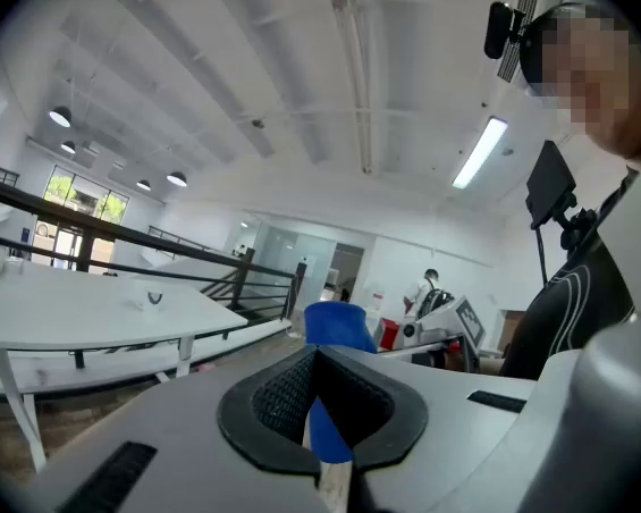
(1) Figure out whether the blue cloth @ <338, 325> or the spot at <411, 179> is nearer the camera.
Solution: blue cloth @ <338, 325>
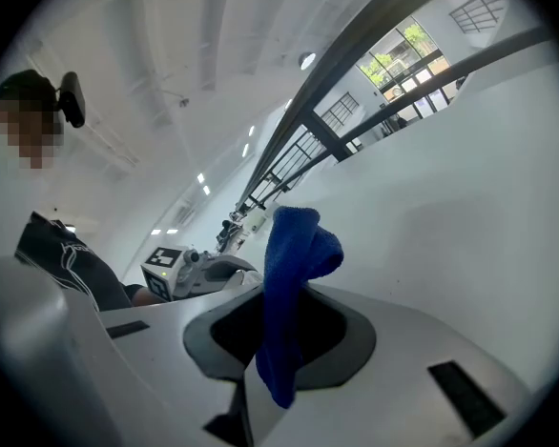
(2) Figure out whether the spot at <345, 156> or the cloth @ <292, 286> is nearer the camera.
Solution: cloth @ <292, 286>
